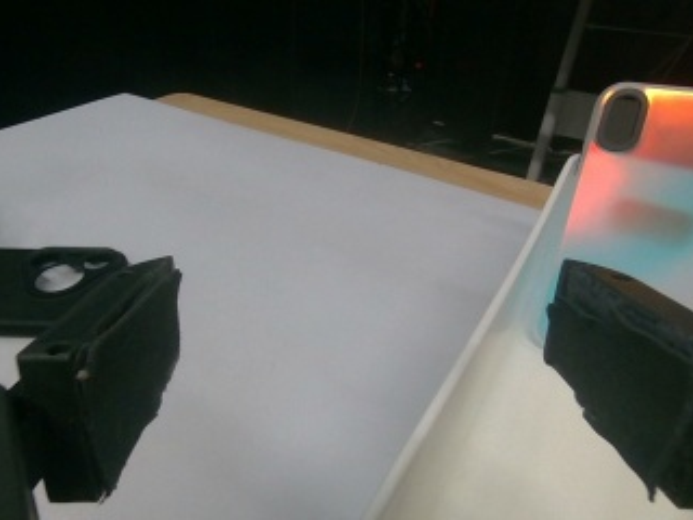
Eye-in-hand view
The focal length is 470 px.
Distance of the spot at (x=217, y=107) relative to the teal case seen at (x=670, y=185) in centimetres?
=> 56.4 cm
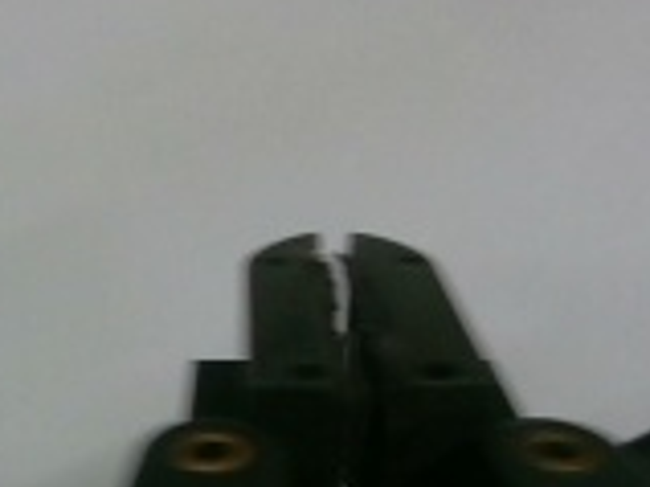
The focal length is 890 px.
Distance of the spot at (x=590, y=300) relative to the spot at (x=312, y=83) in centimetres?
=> 9.1 cm
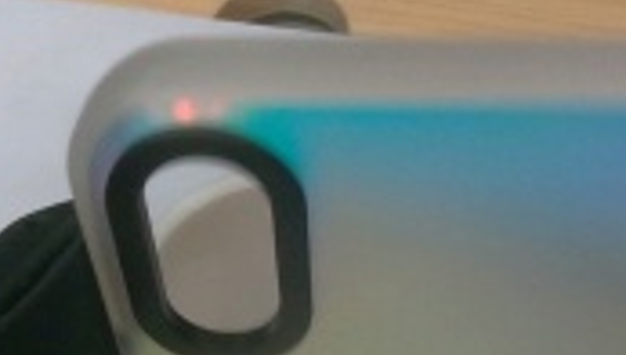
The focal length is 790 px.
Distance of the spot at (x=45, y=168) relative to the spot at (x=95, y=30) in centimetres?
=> 5.3 cm
